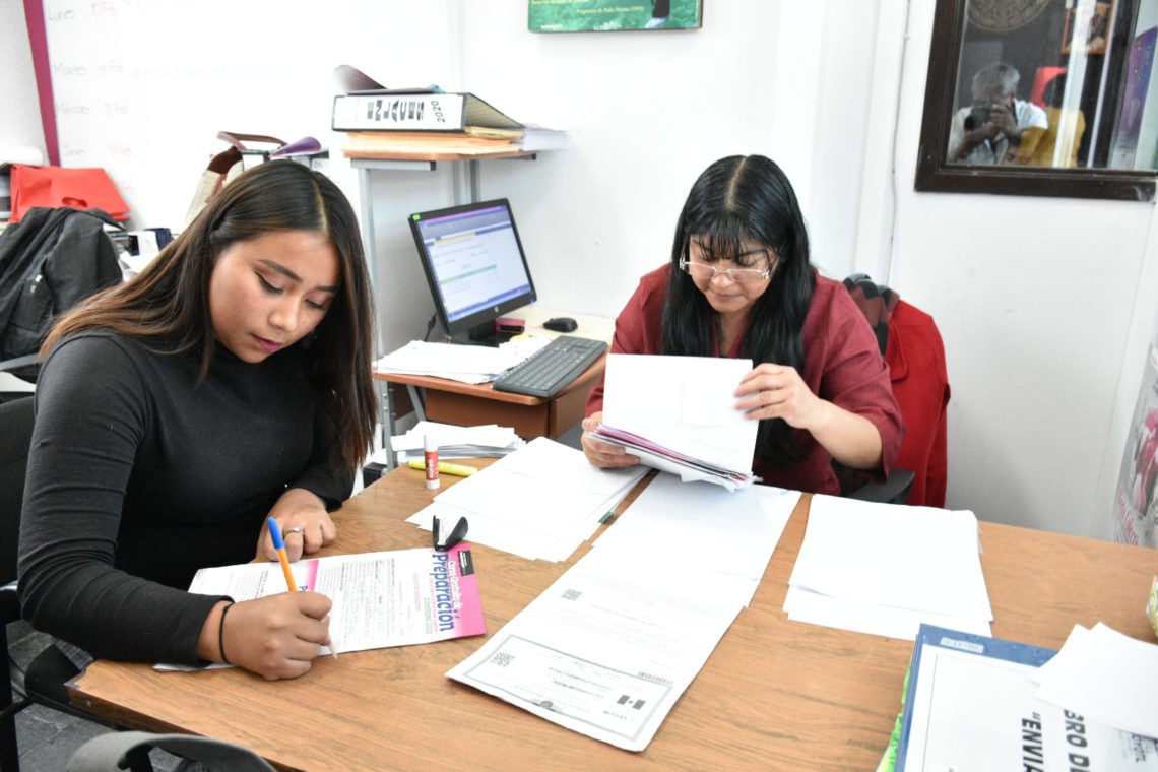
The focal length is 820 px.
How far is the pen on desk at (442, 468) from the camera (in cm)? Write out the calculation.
Opposite edges: (407, 462), (475, 473)
Actual size ≈ 12.0 cm
Apparent size = √((475 - 407)² + (473 - 462)²) = 69 px
Depth = focal length · actual size / apparent size = 820 · 12.0 / 69 = 142.6 cm
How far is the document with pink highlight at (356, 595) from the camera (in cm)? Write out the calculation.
Opposite edges: (190, 591), (473, 563)
Actual size ≈ 35.6 cm
Apparent size = √((473 - 190)² + (591 - 563)²) = 284 px
Depth = focal length · actual size / apparent size = 820 · 35.6 / 284 = 102.8 cm
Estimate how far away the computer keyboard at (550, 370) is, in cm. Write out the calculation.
Opposite edges: (493, 387), (606, 344)
Actual size ≈ 31.6 cm
Apparent size = √((606 - 493)² + (387 - 344)²) = 121 px
Depth = focal length · actual size / apparent size = 820 · 31.6 / 121 = 214.1 cm
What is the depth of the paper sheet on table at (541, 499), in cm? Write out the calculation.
Opposite edges: (407, 520), (646, 469)
Actual size ≈ 38.3 cm
Apparent size = √((646 - 407)² + (520 - 469)²) = 244 px
Depth = focal length · actual size / apparent size = 820 · 38.3 / 244 = 128.7 cm
